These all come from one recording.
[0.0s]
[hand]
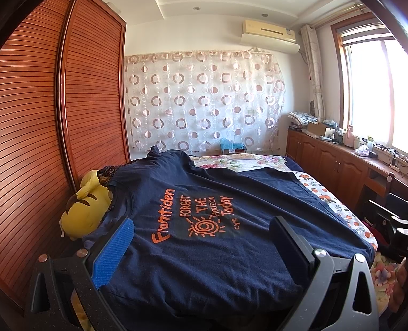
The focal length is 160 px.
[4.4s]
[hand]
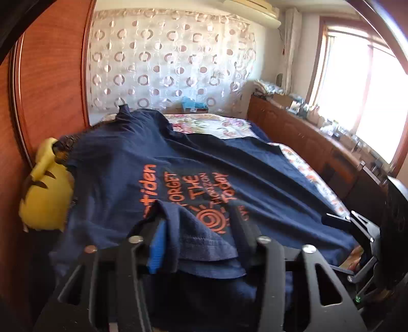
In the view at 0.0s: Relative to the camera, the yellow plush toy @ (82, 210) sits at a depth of 19.1 inches.
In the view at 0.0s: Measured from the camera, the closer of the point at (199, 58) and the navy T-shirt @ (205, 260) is the navy T-shirt @ (205, 260).
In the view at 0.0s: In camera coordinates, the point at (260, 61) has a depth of 71.8 inches.
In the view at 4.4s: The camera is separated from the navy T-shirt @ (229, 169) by 14.4 inches.
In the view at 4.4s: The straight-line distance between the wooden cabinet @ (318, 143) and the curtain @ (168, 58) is 73.7 inches.
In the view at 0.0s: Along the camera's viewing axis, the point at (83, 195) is 20.6 inches out.
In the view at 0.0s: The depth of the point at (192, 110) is 80.7 inches.
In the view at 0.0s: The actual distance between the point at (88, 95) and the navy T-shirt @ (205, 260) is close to 39.5 inches.
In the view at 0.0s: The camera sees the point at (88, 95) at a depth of 28.4 inches.
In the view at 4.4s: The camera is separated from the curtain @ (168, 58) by 59.0 inches.
